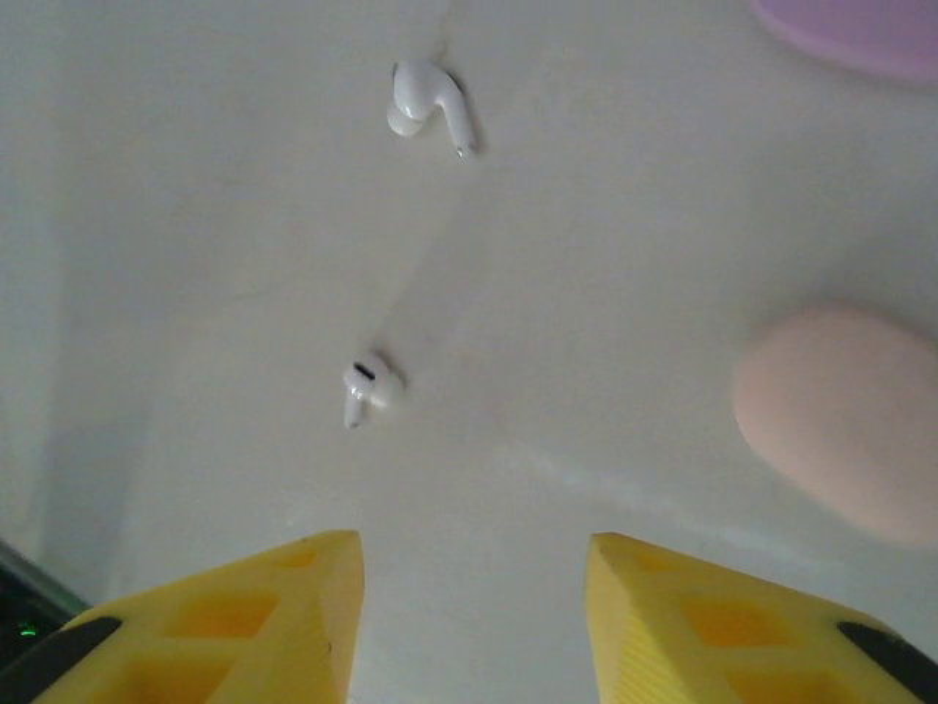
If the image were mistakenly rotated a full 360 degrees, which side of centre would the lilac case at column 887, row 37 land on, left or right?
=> right
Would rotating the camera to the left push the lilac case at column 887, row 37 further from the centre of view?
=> yes
